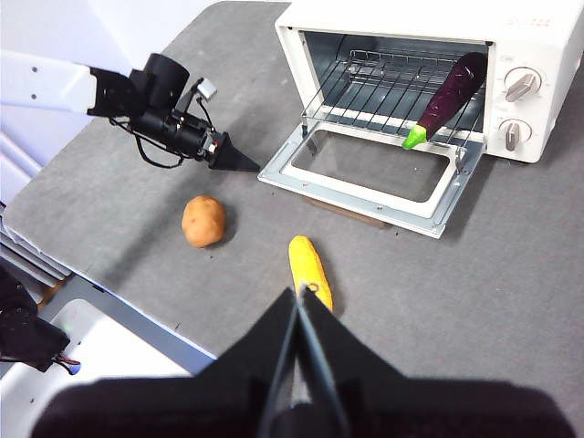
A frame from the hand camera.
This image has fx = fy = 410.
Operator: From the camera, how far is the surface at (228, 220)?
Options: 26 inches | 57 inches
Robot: 26 inches
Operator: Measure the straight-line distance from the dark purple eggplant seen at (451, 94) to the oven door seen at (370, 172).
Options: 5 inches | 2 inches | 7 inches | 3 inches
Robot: 7 inches
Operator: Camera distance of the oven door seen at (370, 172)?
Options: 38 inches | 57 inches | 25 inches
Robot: 25 inches
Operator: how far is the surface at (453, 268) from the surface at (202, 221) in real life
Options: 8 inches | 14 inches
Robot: 14 inches
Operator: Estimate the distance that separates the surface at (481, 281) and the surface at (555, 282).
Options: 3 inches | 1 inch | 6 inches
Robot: 3 inches
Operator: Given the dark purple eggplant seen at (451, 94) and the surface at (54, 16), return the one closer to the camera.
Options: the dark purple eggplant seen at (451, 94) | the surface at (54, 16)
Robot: the dark purple eggplant seen at (451, 94)
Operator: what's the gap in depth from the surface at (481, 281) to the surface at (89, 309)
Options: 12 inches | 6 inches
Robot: 6 inches
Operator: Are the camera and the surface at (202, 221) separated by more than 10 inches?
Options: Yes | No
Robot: Yes
